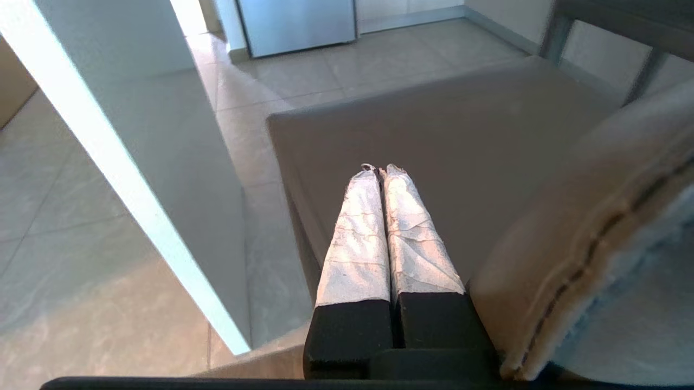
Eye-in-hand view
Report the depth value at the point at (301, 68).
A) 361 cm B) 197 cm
B)
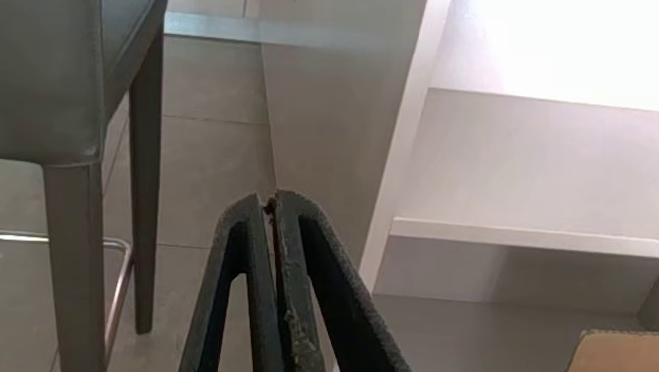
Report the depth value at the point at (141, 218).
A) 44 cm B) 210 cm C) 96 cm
C)
